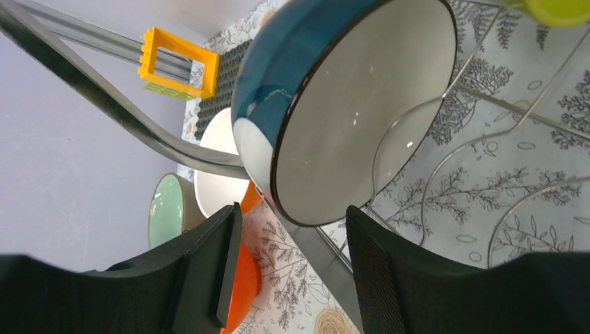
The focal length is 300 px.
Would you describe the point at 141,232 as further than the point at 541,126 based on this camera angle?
Yes

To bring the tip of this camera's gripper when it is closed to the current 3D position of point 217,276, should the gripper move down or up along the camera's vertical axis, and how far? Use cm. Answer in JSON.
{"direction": "down", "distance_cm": 1.8}

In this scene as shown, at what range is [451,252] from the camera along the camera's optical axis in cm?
18.7

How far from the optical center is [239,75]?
0.399 feet

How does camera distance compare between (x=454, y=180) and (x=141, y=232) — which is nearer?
(x=454, y=180)

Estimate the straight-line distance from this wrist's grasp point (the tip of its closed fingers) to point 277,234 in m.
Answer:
0.169

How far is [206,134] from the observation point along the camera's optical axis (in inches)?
13.36

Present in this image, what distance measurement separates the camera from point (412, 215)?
20.8cm

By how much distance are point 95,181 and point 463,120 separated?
0.540 m

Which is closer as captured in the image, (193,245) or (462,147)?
(193,245)

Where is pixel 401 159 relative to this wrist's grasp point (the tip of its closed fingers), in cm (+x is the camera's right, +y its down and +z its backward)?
(6.6, -2.5, -3.2)

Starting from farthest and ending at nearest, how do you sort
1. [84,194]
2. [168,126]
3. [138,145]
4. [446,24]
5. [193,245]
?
1. [168,126]
2. [138,145]
3. [84,194]
4. [446,24]
5. [193,245]

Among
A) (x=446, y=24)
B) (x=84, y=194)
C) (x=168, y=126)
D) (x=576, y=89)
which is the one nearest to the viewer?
(x=446, y=24)

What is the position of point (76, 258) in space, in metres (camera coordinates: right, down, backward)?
(-0.354, 0.142, -0.475)

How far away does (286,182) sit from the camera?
120 mm

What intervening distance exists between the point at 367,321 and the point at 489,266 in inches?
4.36

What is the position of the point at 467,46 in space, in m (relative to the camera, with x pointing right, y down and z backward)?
(0.114, -0.082, -0.197)

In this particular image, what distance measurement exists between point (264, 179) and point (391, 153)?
93mm

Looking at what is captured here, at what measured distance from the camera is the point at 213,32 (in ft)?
1.591

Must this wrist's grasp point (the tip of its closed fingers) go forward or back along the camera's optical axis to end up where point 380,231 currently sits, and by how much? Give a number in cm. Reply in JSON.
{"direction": "back", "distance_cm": 4.4}

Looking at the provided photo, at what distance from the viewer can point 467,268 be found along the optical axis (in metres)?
0.069

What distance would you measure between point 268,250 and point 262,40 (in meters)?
0.246

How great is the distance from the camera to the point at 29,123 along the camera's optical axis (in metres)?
0.441

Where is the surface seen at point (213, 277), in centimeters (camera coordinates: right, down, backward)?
(-2.7, 3.5, -9.8)

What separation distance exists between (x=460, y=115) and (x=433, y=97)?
48mm

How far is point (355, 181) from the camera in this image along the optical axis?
165mm

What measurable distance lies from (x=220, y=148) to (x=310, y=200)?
22.7cm
